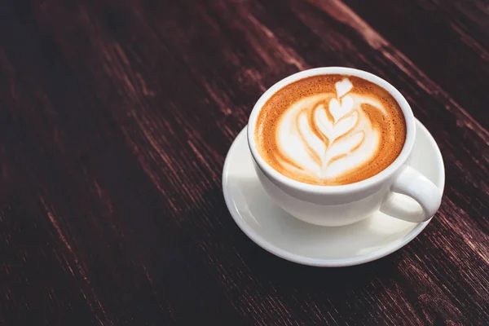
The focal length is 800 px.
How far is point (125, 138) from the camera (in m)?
0.61
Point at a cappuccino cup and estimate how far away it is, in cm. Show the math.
Location: (338, 148)
Endpoints: (255, 104), (439, 200)
Apparent size = sqrt((439 - 255)^2 + (200 - 104)^2) = 208 px
Physical size ≈ 13.0 cm
Depth = focal length * physical size / apparent size = 800 * 13.0 / 208 = 50.0 cm
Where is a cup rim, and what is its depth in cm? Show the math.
Location: (335, 187)
Endpoints: (247, 135), (415, 130)
Apparent size = sqrt((415 - 247)^2 + (135 - 130)^2) = 168 px
Physical size ≈ 10.2 cm
Depth = focal length * physical size / apparent size = 800 * 10.2 / 168 = 48.6 cm
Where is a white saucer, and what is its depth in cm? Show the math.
Location: (312, 235)
Endpoints: (231, 213), (428, 221)
Apparent size = sqrt((428 - 231)^2 + (221 - 213)^2) = 197 px
Physical size ≈ 12.8 cm
Depth = focal length * physical size / apparent size = 800 * 12.8 / 197 = 52.0 cm
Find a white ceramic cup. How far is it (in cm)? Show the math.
Location: (356, 192)
Endpoints: (250, 148), (441, 199)
Apparent size = sqrt((441 - 250)^2 + (199 - 148)^2) = 198 px
Physical size ≈ 11.9 cm
Depth = focal length * physical size / apparent size = 800 * 11.9 / 198 = 48.1 cm
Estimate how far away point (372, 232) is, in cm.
51.0
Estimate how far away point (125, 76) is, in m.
0.66
